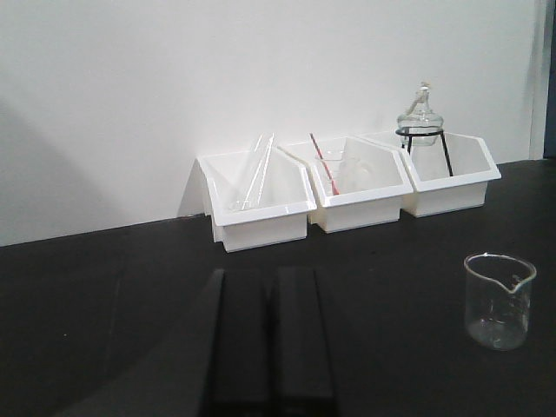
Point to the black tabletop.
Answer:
[112,286]

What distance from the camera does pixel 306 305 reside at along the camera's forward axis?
9.6 centimetres

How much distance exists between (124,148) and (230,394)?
2.442ft

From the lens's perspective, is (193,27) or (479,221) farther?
(193,27)

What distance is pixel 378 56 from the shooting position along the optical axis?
33.12 inches

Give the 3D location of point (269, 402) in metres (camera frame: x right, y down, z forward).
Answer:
(0.000, 0.036, 0.073)

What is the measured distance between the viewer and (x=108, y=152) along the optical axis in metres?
0.761

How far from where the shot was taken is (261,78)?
795 mm

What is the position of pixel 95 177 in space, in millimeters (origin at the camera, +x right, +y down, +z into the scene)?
(-310, -22, 765)

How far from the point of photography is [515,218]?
670 mm

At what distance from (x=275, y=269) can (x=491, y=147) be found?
0.649 metres

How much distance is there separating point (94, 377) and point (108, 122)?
0.467 meters

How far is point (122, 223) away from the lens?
2.612 feet

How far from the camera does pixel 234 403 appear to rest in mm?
73

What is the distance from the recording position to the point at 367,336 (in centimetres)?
42.9

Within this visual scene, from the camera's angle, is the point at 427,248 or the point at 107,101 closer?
the point at 427,248

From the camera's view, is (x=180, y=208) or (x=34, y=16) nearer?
(x=34, y=16)

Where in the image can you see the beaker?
[499,300]

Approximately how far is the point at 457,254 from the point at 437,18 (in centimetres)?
51.2
